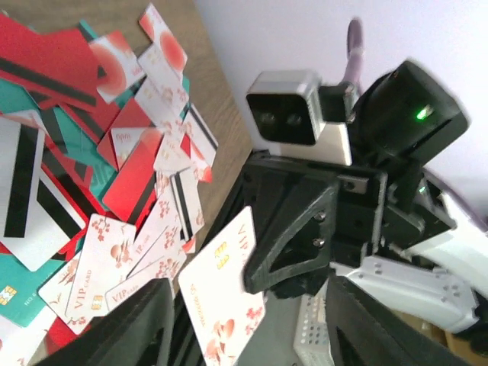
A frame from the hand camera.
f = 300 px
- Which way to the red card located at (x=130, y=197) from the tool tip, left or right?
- I'd say left.
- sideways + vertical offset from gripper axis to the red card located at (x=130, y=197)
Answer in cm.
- To line the gripper up with the red card located at (x=130, y=197) in its own frame, it should move 12.2 cm to the left and 6.9 cm down.
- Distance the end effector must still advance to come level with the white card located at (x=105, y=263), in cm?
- Around 14.6 cm to go.
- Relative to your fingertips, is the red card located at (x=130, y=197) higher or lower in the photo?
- The red card located at (x=130, y=197) is higher in the photo.
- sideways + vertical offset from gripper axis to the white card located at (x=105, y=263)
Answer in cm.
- You'd move 13.1 cm to the left and 10.8 cm down.
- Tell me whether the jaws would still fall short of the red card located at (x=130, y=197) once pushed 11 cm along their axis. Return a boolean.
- True
